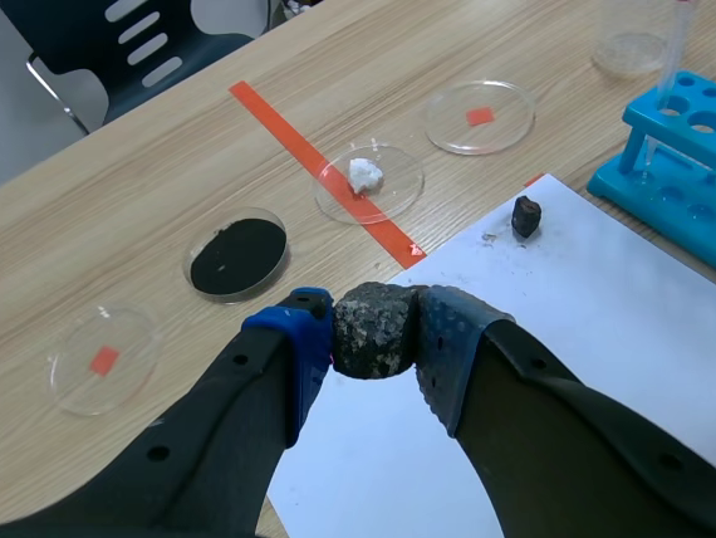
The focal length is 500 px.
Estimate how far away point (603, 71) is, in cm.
42.4
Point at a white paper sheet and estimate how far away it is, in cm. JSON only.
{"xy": [577, 316], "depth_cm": 31.2}
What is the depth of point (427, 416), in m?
0.299
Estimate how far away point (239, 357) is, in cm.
10.5
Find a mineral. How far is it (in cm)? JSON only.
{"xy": [369, 324], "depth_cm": 13.5}
